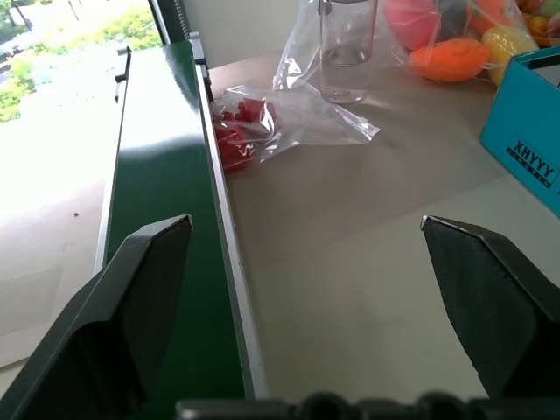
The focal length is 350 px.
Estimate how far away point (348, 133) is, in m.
0.379
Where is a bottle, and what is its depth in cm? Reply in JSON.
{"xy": [346, 19], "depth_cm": 34.5}
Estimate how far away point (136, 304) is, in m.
0.064
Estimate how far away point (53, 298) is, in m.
0.265
